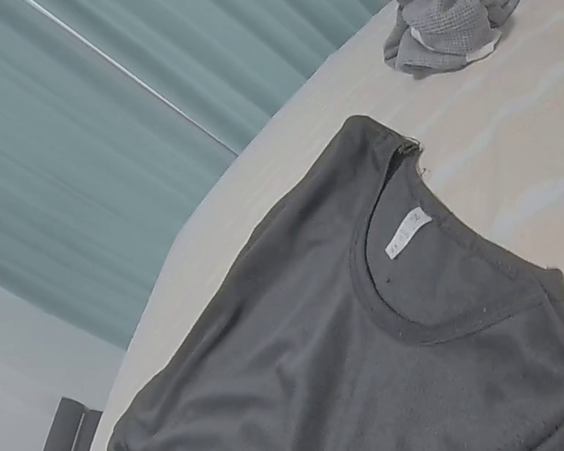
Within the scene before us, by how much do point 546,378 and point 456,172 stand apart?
14.2cm

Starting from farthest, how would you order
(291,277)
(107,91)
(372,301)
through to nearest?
(107,91) → (291,277) → (372,301)

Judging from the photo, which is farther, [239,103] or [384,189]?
[239,103]

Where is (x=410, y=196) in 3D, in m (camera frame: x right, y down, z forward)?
(0.077, -0.020, 0.225)

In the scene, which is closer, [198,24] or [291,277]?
[291,277]

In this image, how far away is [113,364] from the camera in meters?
2.444

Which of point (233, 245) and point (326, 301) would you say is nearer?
point (326, 301)

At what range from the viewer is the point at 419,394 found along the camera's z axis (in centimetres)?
12.8

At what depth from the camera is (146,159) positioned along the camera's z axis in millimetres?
1817

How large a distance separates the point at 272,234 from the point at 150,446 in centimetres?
27.4

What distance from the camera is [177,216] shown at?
1.976 metres

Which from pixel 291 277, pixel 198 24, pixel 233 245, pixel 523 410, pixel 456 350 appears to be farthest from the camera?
pixel 198 24

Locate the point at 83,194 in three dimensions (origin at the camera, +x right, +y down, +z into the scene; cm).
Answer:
(-100.1, -18.6, 194.4)

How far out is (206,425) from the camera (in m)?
0.279

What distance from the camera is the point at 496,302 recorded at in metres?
0.123

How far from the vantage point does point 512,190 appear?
0.157 m

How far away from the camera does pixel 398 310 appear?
0.561 feet

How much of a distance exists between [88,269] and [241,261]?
2.184 m

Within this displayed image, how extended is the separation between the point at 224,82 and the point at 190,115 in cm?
20.7

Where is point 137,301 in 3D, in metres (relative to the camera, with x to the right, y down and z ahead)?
(-0.895, 0.421, 2.333)

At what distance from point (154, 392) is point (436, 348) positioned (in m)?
0.431

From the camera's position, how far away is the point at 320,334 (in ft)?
0.698

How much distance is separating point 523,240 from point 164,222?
78.41 inches
